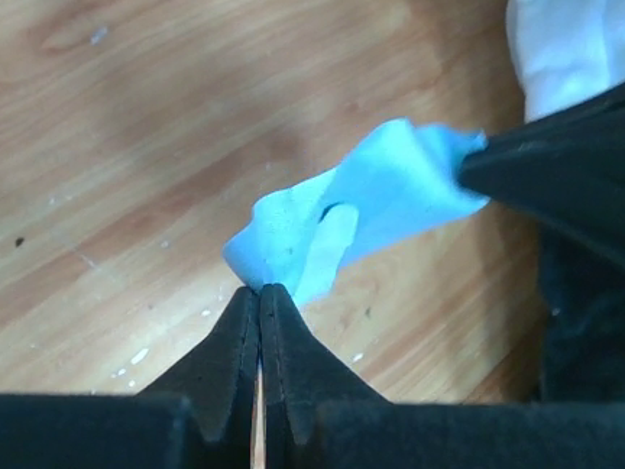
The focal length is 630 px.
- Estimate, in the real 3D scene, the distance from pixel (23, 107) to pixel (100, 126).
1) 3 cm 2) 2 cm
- 1
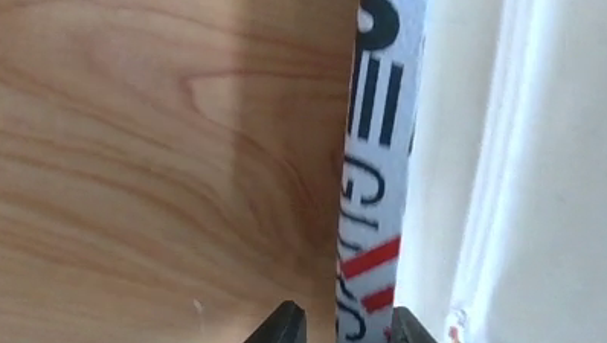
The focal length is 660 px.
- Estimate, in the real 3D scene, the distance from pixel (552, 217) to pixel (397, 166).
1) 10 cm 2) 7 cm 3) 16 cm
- 2
